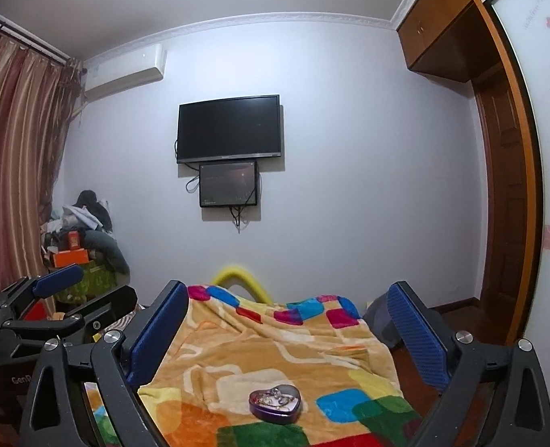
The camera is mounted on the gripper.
- how far away is the black wall television at (x=228, y=128) from the camera in this shot
(Unit: m)
= 1.56
- Is the bright patchwork fleece blanket at (x=252, y=355) located more distant from the camera compared to the surface at (x=270, y=302)?
= Nope
- Range to the small purple heart-shaped tin at (x=276, y=399) in m?
= 0.40
- Checking: how far is the surface at (x=107, y=286) from my camera right now in m?
= 1.59
- How much distance lies between the surface at (x=142, y=246) and the small purple heart-shaped tin at (x=276, y=399), point to point in m?
= 1.67
